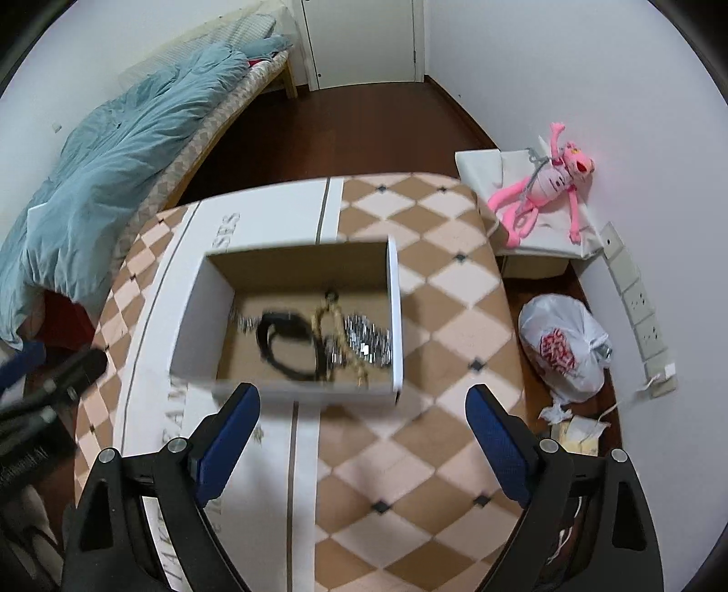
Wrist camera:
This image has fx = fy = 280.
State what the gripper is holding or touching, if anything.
The gripper doesn't appear to be holding anything.
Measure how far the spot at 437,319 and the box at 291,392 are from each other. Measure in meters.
~0.150 meters.
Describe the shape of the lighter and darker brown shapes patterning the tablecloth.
Diamond-shaped
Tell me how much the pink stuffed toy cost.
I can't tell the toy's price from the photo.
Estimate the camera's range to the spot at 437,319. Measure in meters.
~0.259 meters.
